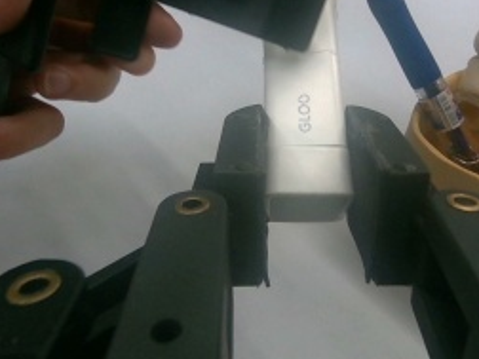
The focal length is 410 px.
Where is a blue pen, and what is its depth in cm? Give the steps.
Position in the image: (386, 0)
Edge pixels: (405, 73), (432, 59)
Span in pixels = sqrt((432 - 405)**2 + (73 - 59)**2) = 30 px
Real span ~ 1.1 cm
Depth = focal length * real span / span in pixels = 410 * 1.1 / 30 = 15.0 cm
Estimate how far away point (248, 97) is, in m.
0.294
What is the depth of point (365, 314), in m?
0.180
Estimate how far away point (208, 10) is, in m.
0.094
